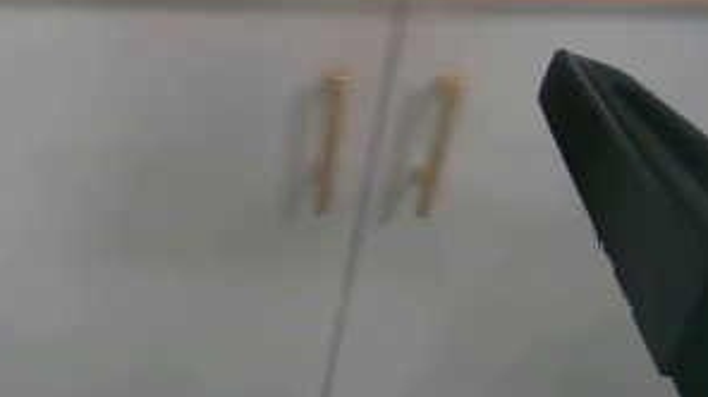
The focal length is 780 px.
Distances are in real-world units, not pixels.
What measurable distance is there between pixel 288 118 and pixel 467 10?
0.15m

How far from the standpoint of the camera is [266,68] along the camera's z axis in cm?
52.6

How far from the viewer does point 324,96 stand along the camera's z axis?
1.825 ft

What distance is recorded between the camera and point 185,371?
2.866 feet

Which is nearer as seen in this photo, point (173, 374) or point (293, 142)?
point (293, 142)

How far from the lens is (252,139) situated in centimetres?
58.3

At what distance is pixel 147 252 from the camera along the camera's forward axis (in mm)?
686

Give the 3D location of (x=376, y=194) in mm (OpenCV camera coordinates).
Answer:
(16, -4, 653)

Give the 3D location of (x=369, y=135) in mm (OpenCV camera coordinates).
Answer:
(10, -48, 596)

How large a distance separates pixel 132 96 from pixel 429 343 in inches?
17.66

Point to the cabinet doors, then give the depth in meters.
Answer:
(156, 226), 0.658 meters

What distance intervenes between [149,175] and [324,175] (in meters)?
0.14

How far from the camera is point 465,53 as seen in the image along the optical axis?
537mm

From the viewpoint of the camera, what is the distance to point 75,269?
696mm

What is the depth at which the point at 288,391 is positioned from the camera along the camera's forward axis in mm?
924

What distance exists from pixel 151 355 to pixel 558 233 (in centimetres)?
43.4

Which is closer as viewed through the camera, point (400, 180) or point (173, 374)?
point (400, 180)

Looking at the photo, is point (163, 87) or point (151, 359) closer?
point (163, 87)
